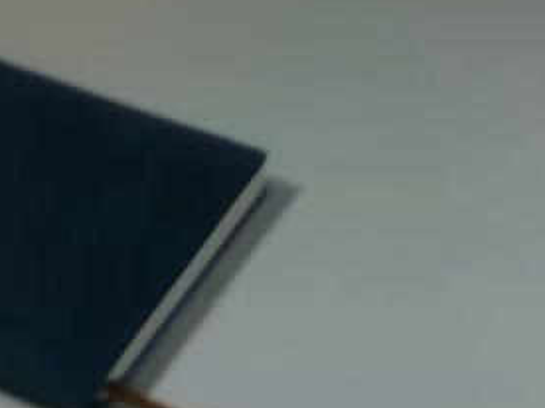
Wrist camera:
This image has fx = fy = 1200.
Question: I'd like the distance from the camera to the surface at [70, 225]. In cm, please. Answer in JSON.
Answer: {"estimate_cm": 52.8}

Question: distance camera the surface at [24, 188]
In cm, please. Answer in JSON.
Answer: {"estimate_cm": 54.4}

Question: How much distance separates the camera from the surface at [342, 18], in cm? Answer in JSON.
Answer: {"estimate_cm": 66.7}

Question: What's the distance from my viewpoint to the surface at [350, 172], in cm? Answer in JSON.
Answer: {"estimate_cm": 58.0}

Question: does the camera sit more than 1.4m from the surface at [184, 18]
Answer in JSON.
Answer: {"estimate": false}

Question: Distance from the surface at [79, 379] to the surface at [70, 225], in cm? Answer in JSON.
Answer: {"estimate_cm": 8.2}

